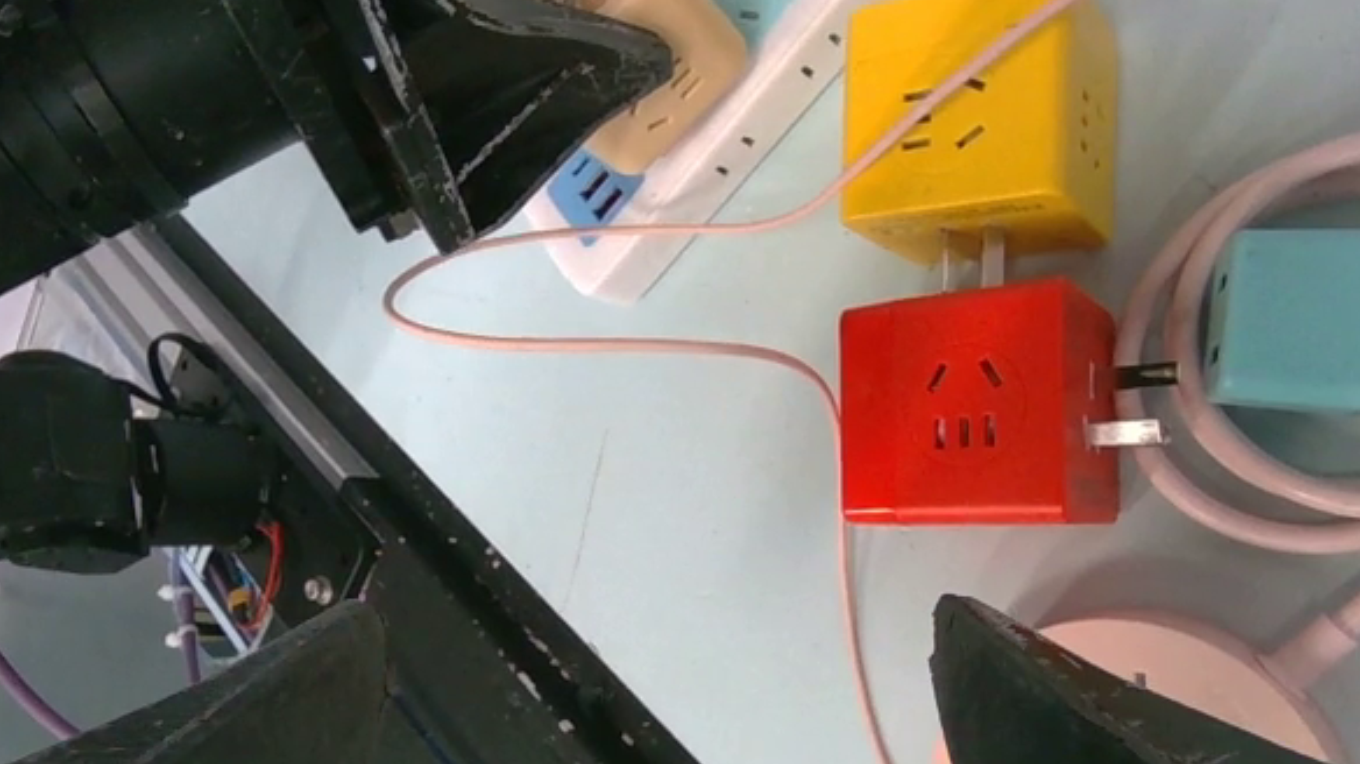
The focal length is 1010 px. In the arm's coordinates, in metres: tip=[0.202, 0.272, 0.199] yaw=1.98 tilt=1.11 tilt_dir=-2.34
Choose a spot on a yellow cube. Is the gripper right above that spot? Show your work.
Yellow cube: pixel (997, 166)
Where the gripper would land: (1034, 605)
Error right in the image ≈ 0.014 m, ignoring height (the point only appears left of the landing spot because of the viewpoint)
Error up in the image ≈ 0.108 m
Image right, in the arm's axes = (cos(yaw), sin(yaw)) = (cos(1.98), sin(1.98)) = (-0.398, 0.917)
Image up, in the arm's axes = (-sin(yaw), cos(yaw)) = (-0.917, -0.398)
Move = error right × image right + error up × image up = 0.014 × (-0.398, 0.917) + 0.108 × (-0.917, -0.398) = (-0.105, -0.030) m
Goal = tip + move = (0.202, 0.272) + (-0.105, -0.030) = (0.097, 0.242) m
Distance to move = √((-0.105)² + (-0.030)²) = 0.109 m
Lined up (within 0.02 m)? 0.109 ≥ 0.02, so no
